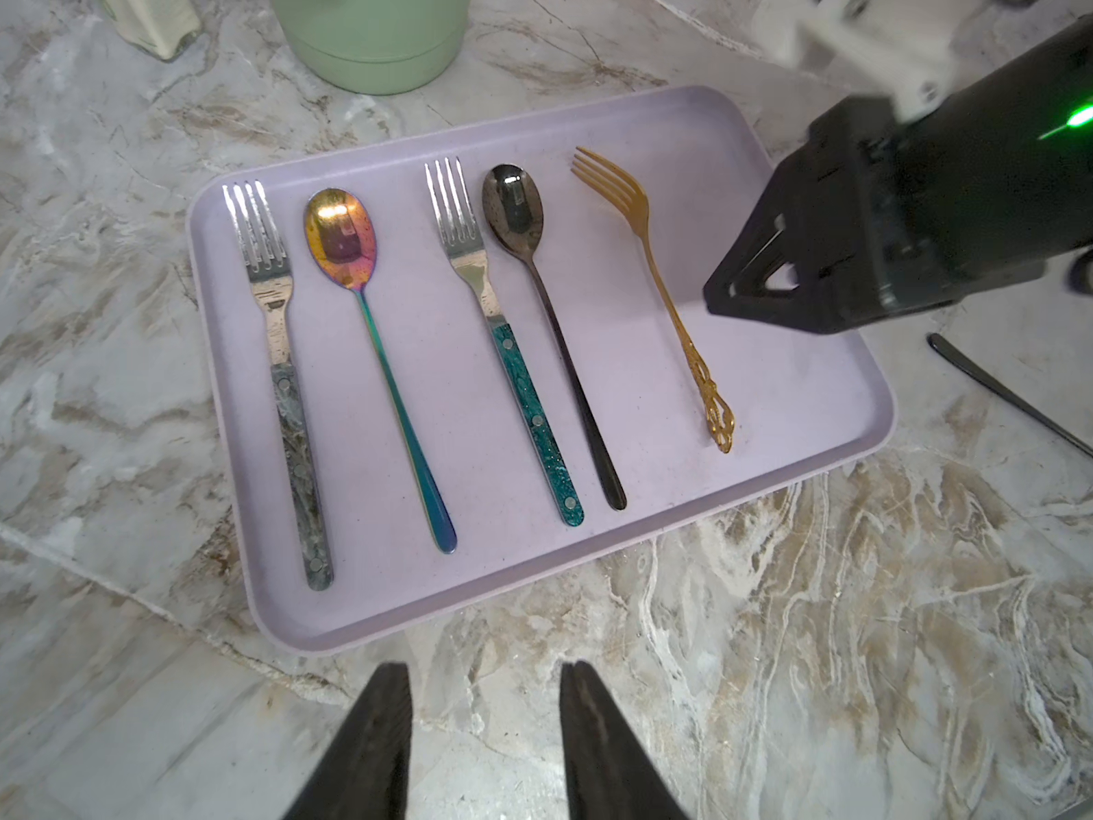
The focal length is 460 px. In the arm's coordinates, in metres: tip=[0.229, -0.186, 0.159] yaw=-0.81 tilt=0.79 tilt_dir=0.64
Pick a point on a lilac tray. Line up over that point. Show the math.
Lilac tray: pixel (808, 393)
Spot straight below the gripper: (460, 619)
Offset right in the picture ≈ 0.214 m
Offset up in the picture ≈ 0.121 m
Picture right, in the arm's axes = (cos(yaw), sin(yaw)) = (cos(-0.81), sin(-0.81)) = (0.689, -0.724)
Picture up, in the arm's axes = (-sin(yaw), cos(yaw)) = (0.724, 0.689)
Move = offset right * picture right + offset up * picture up = 0.214 * (0.689, -0.724) + 0.121 * (0.724, 0.689) = (0.235, -0.072) m
Target = tip + move = (0.229, -0.186) + (0.235, -0.072) = (0.464, -0.258) m
Distance to move = sqrt(0.235^2 + (-0.072)^2) = 0.246 m
Lined up before the move (within 0.02 m)? 0.246 >= 0.02, so no
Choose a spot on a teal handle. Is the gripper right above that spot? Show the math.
Teal handle: pixel (538, 427)
Spot straight below the gripper: (460, 619)
Offset right in the picture ≈ 0.040 m
Offset up in the picture ≈ 0.093 m
Picture right, in the arm's axes = (cos(yaw), sin(yaw)) = (cos(-0.81), sin(-0.81)) = (0.689, -0.724)
Picture up, in the arm's axes = (-sin(yaw), cos(yaw)) = (0.724, 0.689)
Move = offset right * picture right + offset up * picture up = 0.040 * (0.689, -0.724) + 0.093 * (0.724, 0.689) = (0.095, 0.035) m
Target = tip + move = (0.229, -0.186) + (0.095, 0.035) = (0.324, -0.151) m
Distance to move = sqrt(0.095^2 + 0.035^2) = 0.101 m
Lined up (within 0.02 m)? 0.101 >= 0.02, so no
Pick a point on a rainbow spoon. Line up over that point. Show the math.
Rainbow spoon: pixel (337, 224)
Spot straight below the gripper: (460, 619)
Offset right in the picture ≈ -0.076 m
Offset up in the picture ≈ 0.200 m
Picture right, in the arm's axes = (cos(yaw), sin(yaw)) = (cos(-0.81), sin(-0.81)) = (0.689, -0.724)
Picture up, in the arm's axes = (-sin(yaw), cos(yaw)) = (0.724, 0.689)
Move = offset right * picture right + offset up * picture up = -0.076 * (0.689, -0.724) + 0.200 * (0.724, 0.689) = (0.092, 0.193) m
Target = tip + move = (0.229, -0.186) + (0.092, 0.193) = (0.321, 0.007) m
Distance to move = sqrt(0.092^2 + 0.193^2) = 0.214 m
Lined up before the move (within 0.02 m)? 0.214 >= 0.02, so no
